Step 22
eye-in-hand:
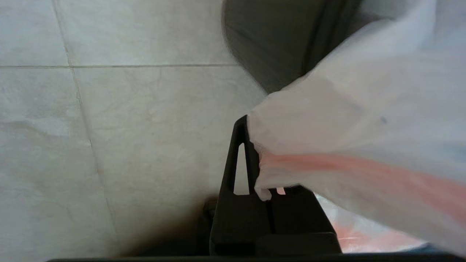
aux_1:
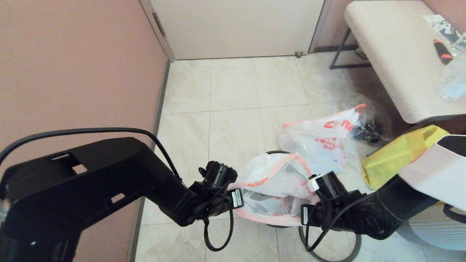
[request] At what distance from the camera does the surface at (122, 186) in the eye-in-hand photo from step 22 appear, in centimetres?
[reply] 42.8cm
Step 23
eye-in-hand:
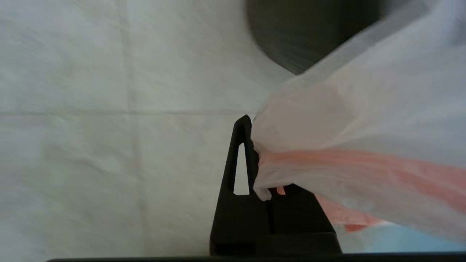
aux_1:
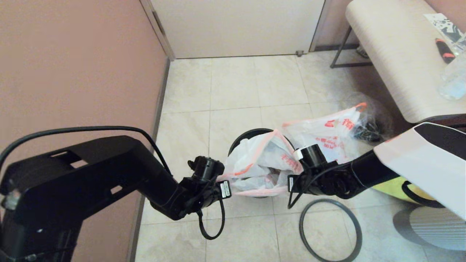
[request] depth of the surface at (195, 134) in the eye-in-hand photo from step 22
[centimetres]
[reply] 42.6cm
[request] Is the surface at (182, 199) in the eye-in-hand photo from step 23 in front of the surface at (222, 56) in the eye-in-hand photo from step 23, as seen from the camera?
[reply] No
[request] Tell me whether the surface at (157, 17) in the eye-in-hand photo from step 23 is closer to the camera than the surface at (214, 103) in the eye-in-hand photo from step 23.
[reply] Yes
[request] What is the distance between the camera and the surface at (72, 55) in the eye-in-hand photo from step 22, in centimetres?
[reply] 30.0cm
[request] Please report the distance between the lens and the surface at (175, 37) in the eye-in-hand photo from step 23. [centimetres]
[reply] 31.5cm
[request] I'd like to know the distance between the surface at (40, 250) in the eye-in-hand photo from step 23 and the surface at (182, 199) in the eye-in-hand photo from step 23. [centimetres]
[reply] 26.3cm
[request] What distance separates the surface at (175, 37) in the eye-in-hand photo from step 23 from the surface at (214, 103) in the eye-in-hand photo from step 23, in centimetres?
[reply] 11.0cm
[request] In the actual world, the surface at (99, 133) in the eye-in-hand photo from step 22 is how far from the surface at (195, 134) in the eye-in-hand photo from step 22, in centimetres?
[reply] 15.2cm
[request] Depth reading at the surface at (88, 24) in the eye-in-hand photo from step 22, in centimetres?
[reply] 28.9cm
